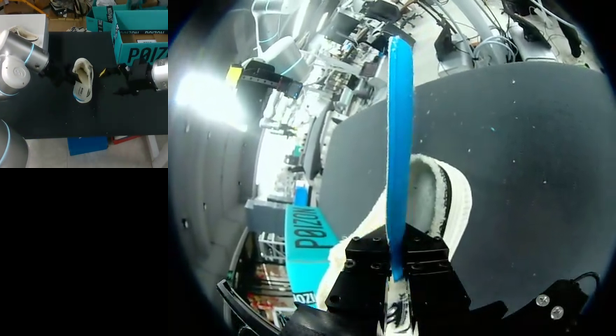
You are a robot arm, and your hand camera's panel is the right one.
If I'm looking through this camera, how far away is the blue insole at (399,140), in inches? 2.4 in or so.
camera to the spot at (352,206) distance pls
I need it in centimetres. It's 32.2 cm away.
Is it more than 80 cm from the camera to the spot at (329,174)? no
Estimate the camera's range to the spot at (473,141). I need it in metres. I'd say 0.139 m.
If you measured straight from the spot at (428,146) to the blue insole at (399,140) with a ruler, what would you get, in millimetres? About 133 mm apart.
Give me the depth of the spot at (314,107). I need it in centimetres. It's roughly 319.4 cm from the lens.
